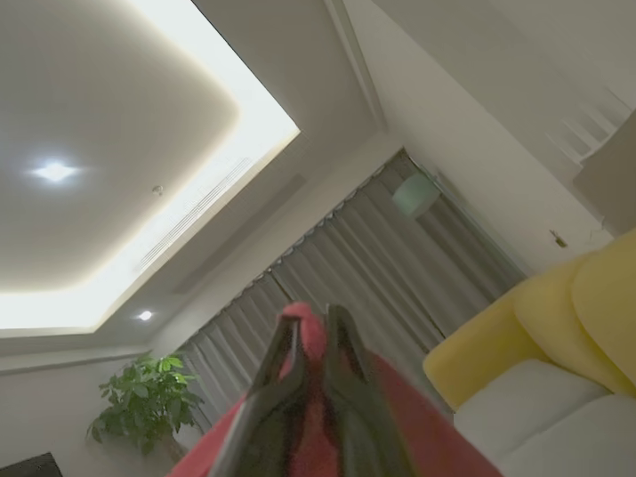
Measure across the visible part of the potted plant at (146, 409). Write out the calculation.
Physical span ≈ 64.5 cm
Opposite edges: (137, 446), (159, 359)
Apparent span = sqrt((159 - 137)^2 + (446 - 359)^2) = 90 px
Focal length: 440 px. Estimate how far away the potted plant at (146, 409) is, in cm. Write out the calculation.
Distance = focal length * physical span / apparent span = 440 * 64.5 / 90 = 315.3 cm
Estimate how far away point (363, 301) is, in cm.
361.1
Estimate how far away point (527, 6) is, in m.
1.424
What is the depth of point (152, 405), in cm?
314.9
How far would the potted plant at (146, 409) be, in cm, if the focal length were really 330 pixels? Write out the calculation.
Distance = focal length * physical span / apparent span = 330 * 64.5 / 90 = 236.5 cm
